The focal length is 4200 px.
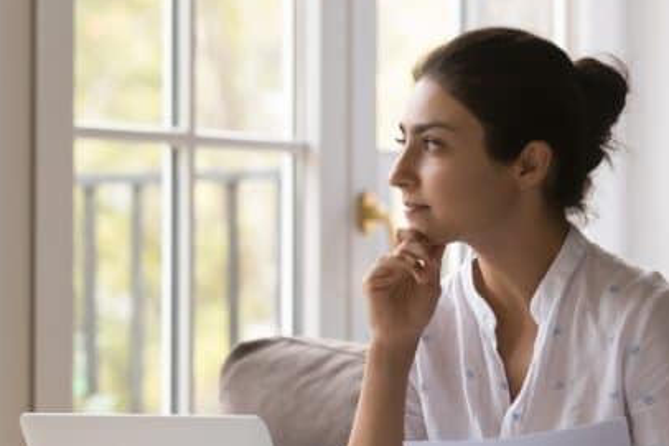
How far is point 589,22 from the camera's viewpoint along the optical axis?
26.2 feet

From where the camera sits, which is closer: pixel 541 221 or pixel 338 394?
pixel 541 221

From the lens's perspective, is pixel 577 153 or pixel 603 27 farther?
pixel 603 27

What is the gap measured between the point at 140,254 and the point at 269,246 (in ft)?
1.23

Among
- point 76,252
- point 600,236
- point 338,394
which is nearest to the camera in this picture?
point 338,394

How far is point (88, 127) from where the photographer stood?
21.6 ft

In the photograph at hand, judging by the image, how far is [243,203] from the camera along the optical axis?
700 cm

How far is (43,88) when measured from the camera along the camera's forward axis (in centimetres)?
650

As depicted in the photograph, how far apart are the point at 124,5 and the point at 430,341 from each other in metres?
2.41

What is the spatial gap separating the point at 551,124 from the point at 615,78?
15 cm

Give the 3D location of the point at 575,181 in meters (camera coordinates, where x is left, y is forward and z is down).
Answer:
(-0.25, 4.38, -0.04)

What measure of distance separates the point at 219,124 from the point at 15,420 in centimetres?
77

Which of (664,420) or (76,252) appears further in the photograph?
(76,252)

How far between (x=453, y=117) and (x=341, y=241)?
113 inches

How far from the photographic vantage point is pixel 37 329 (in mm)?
6477

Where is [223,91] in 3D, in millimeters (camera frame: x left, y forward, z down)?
(184, 6960, -219)

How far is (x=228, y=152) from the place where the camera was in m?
6.96

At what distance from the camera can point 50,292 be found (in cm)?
649

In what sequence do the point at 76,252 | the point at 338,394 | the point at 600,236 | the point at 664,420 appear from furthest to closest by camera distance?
the point at 600,236 → the point at 76,252 → the point at 338,394 → the point at 664,420

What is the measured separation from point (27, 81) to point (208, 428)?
3.15 metres

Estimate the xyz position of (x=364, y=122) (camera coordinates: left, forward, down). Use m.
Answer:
(-0.05, 7.20, -0.17)

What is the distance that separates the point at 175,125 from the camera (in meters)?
6.81

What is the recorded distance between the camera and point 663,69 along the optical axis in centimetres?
793
